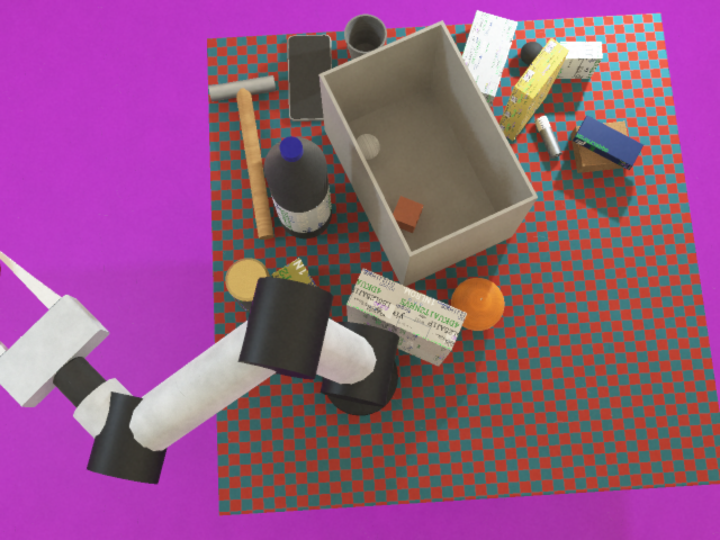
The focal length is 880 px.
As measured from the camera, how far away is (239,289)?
1302 mm

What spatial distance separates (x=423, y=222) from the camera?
4.748ft

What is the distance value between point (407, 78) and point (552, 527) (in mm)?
1199

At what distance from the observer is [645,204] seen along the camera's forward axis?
145.7cm

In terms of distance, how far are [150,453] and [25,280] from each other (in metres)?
0.28

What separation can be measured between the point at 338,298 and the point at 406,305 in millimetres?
229

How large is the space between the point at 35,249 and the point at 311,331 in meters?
1.48

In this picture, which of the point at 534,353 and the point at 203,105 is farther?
the point at 203,105

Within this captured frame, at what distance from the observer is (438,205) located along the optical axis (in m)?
1.45

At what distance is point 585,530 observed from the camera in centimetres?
208.5

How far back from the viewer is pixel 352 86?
1.35 m

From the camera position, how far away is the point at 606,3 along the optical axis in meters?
2.38

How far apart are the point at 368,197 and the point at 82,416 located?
52.9 cm

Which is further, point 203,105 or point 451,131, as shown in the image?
point 203,105

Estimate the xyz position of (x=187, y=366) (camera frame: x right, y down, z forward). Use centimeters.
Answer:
(-20.4, 11.4, 103.9)

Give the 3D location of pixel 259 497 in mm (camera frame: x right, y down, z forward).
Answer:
(-155, 352, 1356)

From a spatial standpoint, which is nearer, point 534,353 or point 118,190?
point 534,353

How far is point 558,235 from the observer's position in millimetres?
1445

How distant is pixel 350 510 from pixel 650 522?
71.5cm

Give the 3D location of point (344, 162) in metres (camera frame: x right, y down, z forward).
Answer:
(-0.025, -0.174, 1.423)

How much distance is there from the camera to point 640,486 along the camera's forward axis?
135.9 cm
